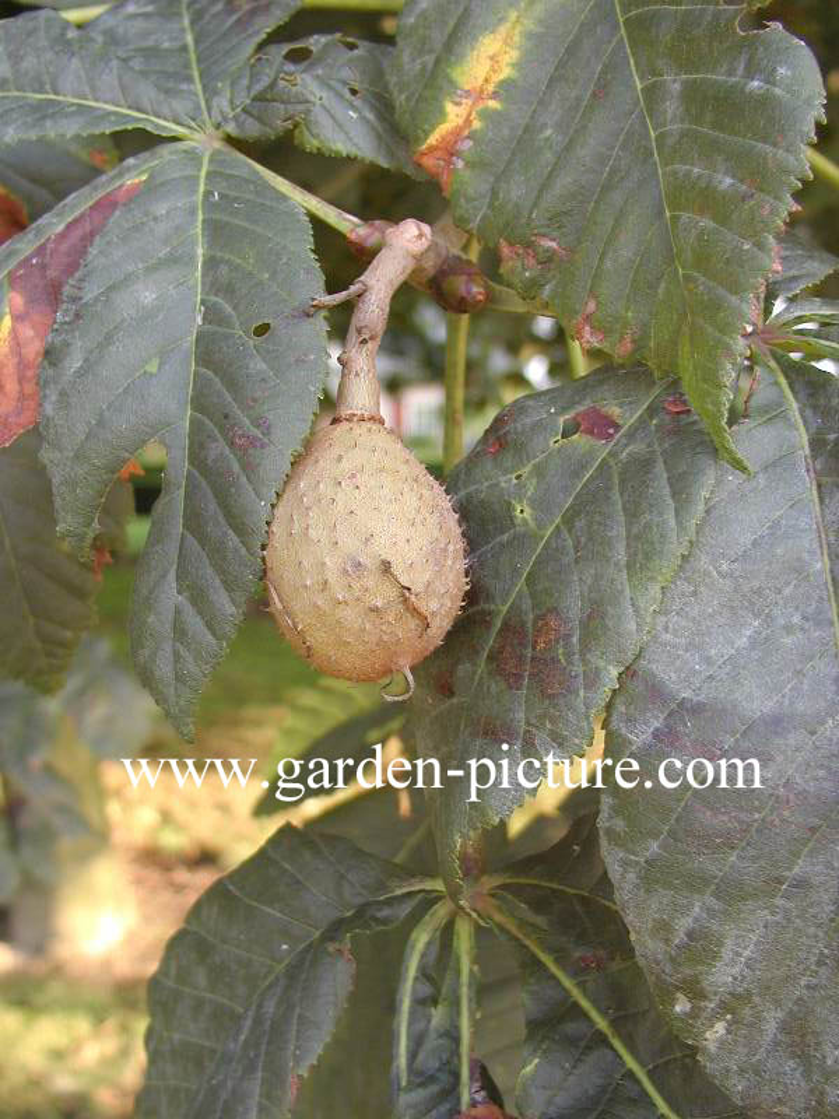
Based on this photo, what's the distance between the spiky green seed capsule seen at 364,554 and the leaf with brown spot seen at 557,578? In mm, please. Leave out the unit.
37
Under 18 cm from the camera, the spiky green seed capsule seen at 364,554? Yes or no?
no
